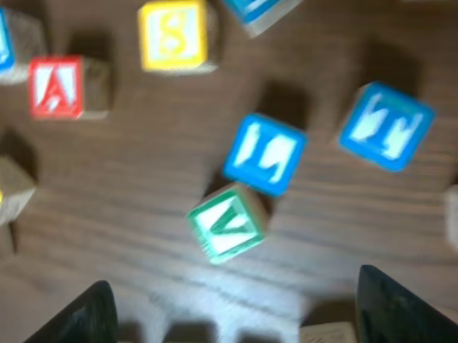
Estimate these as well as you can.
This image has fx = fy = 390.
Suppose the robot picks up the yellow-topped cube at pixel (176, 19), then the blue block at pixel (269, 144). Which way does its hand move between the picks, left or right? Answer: right
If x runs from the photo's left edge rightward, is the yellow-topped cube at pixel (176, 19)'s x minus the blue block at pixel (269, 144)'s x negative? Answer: yes
